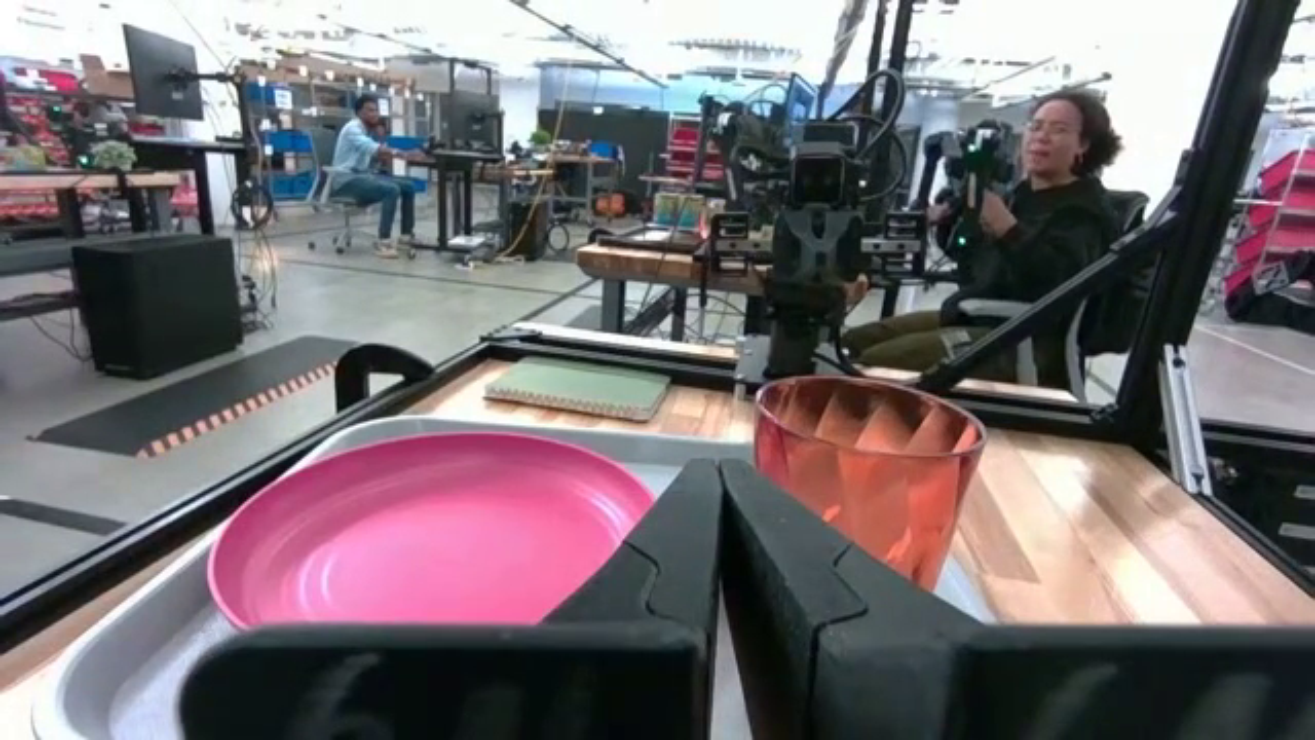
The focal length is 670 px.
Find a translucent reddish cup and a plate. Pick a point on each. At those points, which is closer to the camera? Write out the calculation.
Translucent reddish cup: pixel (837, 455), depth ≈ 23.9 cm
Plate: pixel (436, 527), depth ≈ 44.4 cm
Depths: 23.9 < 44.4
Closer to the camera: translucent reddish cup
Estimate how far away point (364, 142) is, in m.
5.404
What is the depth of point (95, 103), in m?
3.483
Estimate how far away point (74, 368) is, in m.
3.191
